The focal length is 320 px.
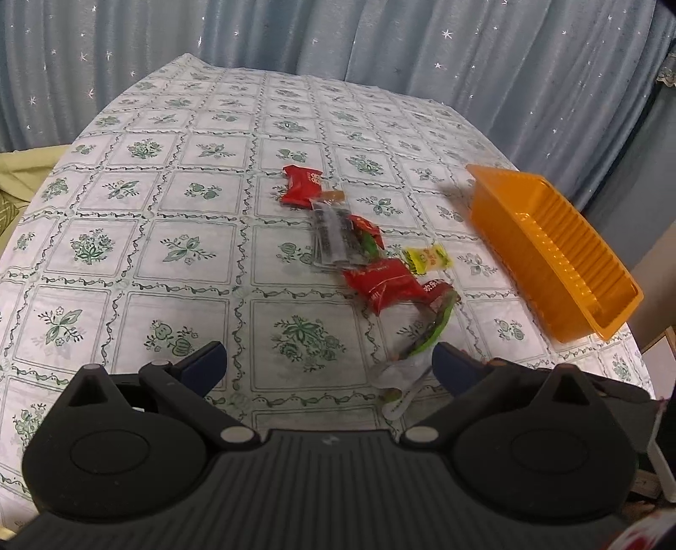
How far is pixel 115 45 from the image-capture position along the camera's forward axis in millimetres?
530

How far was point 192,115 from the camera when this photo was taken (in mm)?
414

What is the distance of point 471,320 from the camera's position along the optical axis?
278 mm

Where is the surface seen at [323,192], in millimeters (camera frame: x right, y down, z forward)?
(-6, -78, 324)

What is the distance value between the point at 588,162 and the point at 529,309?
50.04 inches

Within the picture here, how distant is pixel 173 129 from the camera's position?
0.385 metres

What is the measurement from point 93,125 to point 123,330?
0.392 m

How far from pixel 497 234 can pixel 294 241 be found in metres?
0.248

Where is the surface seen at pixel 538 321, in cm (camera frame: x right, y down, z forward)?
(23.4, 6.1, 29.6)

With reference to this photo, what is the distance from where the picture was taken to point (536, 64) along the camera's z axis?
2.326ft

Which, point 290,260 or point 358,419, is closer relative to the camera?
point 358,419

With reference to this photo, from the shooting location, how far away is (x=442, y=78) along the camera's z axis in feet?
2.471

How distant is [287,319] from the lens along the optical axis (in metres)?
0.239

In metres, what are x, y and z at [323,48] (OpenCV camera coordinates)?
(-0.016, -0.551, 0.659)

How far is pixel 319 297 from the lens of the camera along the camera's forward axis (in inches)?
10.22

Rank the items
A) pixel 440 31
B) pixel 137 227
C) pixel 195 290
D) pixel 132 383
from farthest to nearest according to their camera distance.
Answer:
pixel 440 31, pixel 137 227, pixel 195 290, pixel 132 383

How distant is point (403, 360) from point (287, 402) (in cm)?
8.5

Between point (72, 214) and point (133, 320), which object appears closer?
point (133, 320)

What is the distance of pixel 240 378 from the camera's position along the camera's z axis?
199 mm

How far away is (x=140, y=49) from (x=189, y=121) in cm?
49.5

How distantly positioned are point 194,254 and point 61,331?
0.137 meters

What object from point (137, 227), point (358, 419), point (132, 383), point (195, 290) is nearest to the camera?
point (132, 383)

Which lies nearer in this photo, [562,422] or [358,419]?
[562,422]
